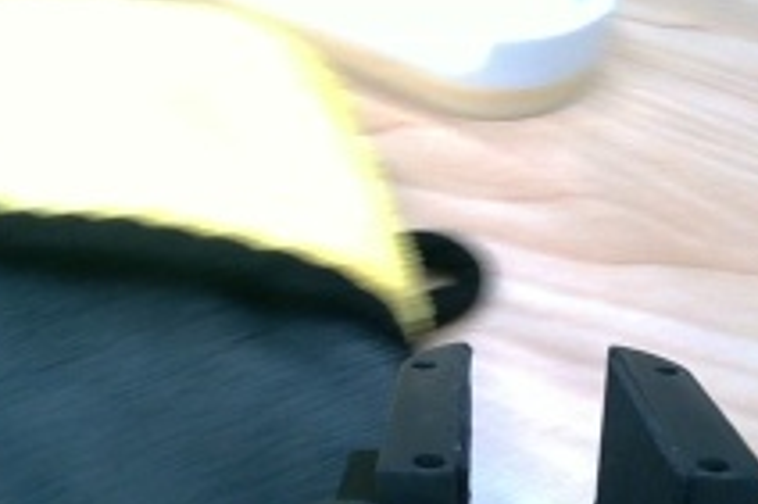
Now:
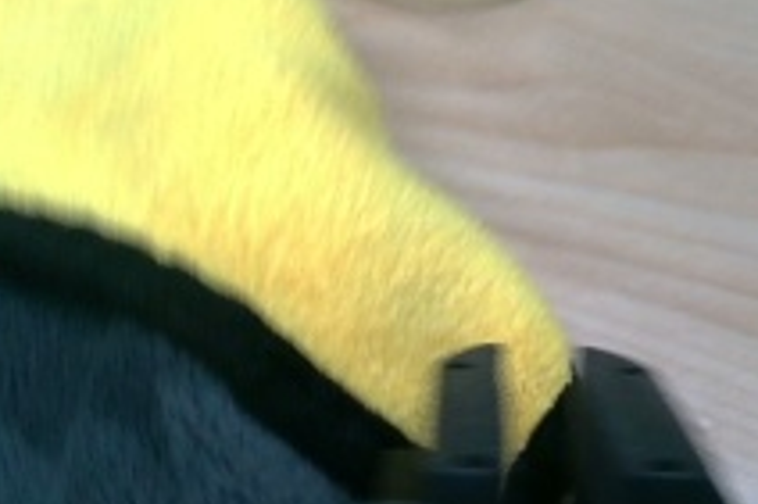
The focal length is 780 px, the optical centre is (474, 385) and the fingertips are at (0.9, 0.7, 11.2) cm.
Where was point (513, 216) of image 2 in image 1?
[541, 331]
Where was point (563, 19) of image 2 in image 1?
[595, 134]
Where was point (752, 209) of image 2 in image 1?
out of view
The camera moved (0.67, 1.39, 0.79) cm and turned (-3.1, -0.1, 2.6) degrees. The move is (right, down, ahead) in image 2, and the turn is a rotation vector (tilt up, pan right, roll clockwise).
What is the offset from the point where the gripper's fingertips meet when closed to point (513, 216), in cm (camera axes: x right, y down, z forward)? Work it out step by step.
In image 1: (541, 331)
Lens distortion: small
With the camera's turn undone = (541, 331) rotated by (3.1, 0.1, -2.6) degrees = (539, 285)
Parallax in y = 285 - 216 = 69 px
Pixels from centre = 285 - 385 = -100 px
Depth = (focal length · move down - pixels from centre · move ahead) / parallax = (780 · 1.39 - (-100) · 0.79) / 69 = (1084.2 - (-79)) / 69 = 1163.2 / 69 = 16.9 cm
Right of the camera = (x - centre x) · depth / focal length = (513 - 474) · 16.9 / 780 = 0.8 cm
Down from the camera = (y - centre y) · depth / focal length = (216 - 385) · 16.9 / 780 = -3.7 cm
Offset = (right, down, depth) - fingertips = (0.8, -3.7, 16.9) - (0.9, 0.7, 11.2) = (-0.1, -4.4, 5.7) cm
Between the fingers? no
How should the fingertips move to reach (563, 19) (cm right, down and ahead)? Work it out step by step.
In image 1: (595, 134)
Lens distortion: small
With the camera's turn undone = (595, 134) rotated by (3.1, 0.1, -2.6) degrees = (586, 81)
Parallax in y = 81 - 19 = 62 px
Pixels from centre = 81 - 385 = -304 px
Depth = (focal length · move down - pixels from centre · move ahead) / parallax = (780 · 1.39 - (-304) · 0.79) / 62 = (1084.2 - (-240.16)) / 62 = 1324.36 / 62 = 21.4 cm
Right of the camera = (x - centre x) · depth / focal length = (563 - 474) · 21.4 / 780 = 2.4 cm
Down from the camera = (y - centre y) · depth / focal length = (19 - 385) · 21.4 / 780 = -10.0 cm
Offset = (right, down, depth) - fingertips = (2.4, -10.0, 21.4) - (0.9, 0.7, 11.2) = (1.5, -10.7, 10.2) cm
Between the fingers? no
